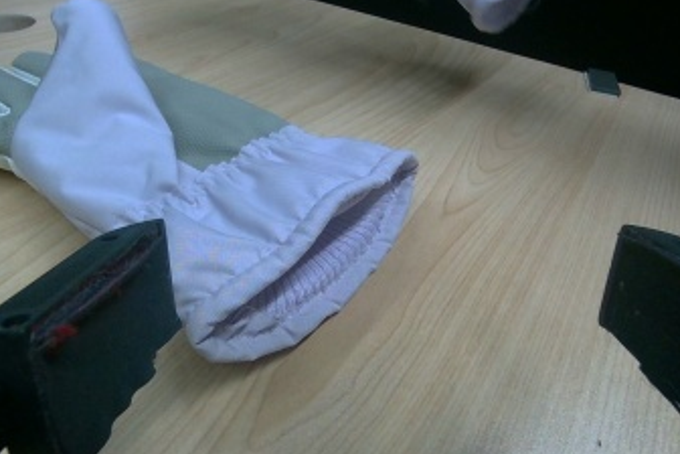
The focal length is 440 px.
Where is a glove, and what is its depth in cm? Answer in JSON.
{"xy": [284, 217], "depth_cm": 14.4}
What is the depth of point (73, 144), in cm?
16.7
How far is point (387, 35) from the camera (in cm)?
39.4
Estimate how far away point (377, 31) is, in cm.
39.9
